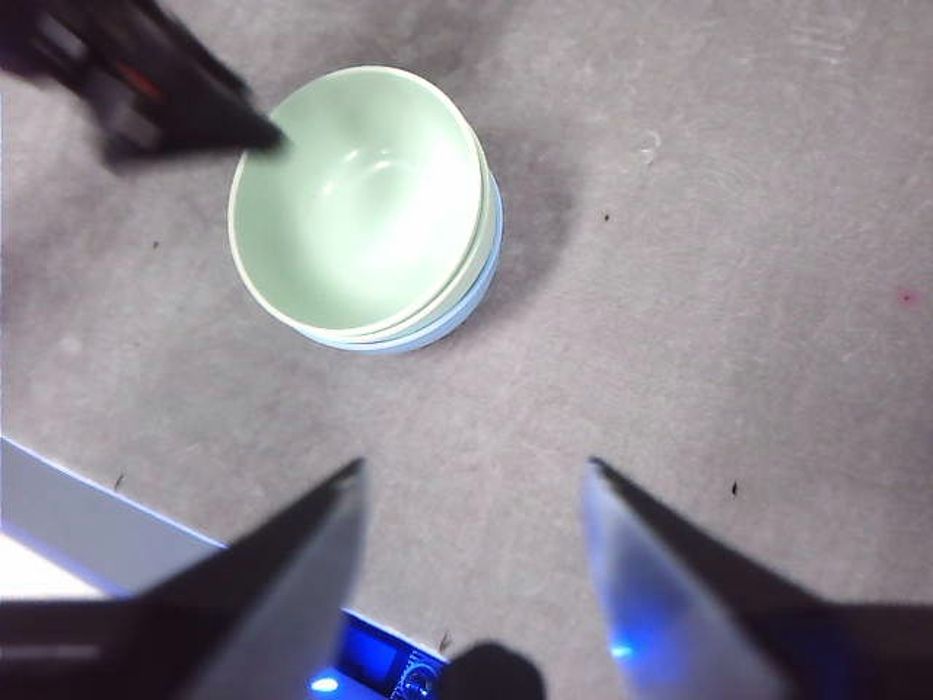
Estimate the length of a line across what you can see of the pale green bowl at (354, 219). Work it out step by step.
Physical size ≈ 13.5 cm
Edges: (280, 319), (434, 88)
Size in the image = √((434 - 280)² + (319 - 88)²) = 278 px
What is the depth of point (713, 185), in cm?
37.6
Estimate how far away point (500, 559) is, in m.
0.34
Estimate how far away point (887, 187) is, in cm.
35.6
